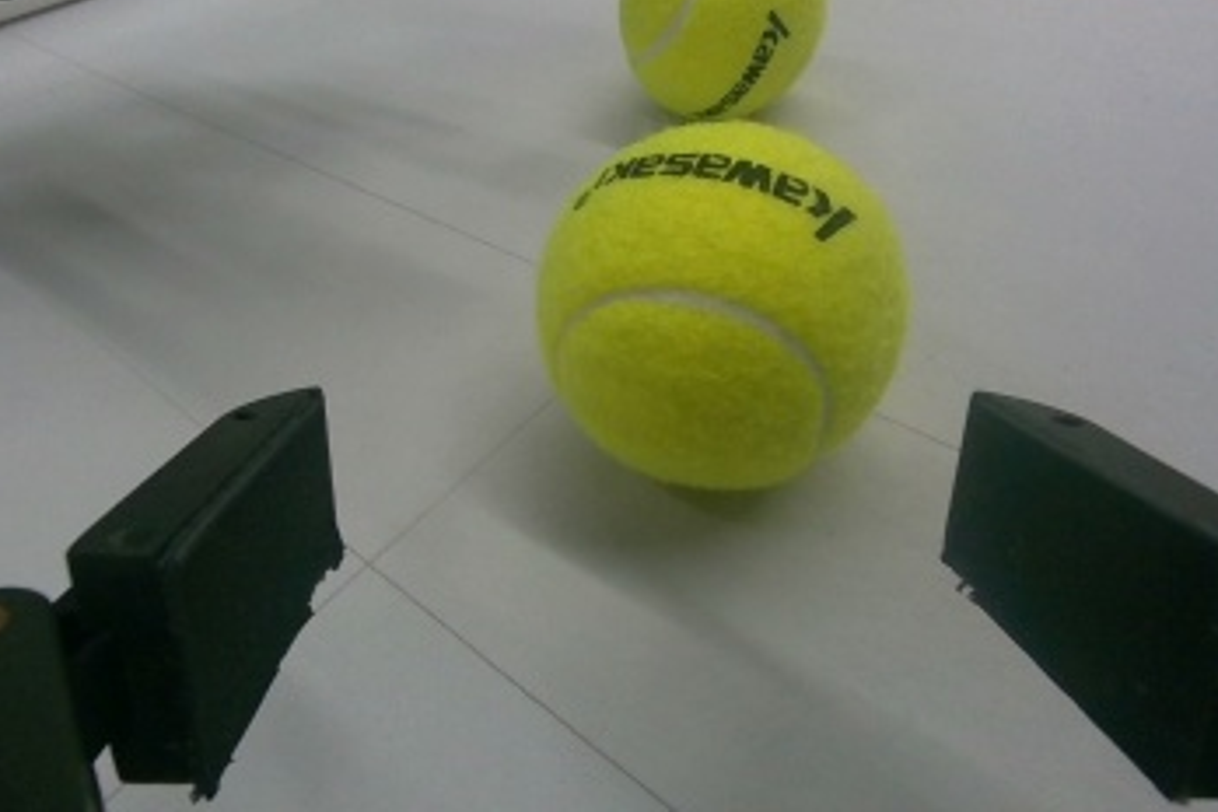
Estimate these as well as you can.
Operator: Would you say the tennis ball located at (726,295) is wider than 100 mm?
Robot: No
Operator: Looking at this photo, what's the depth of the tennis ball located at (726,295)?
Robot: 4.4 in
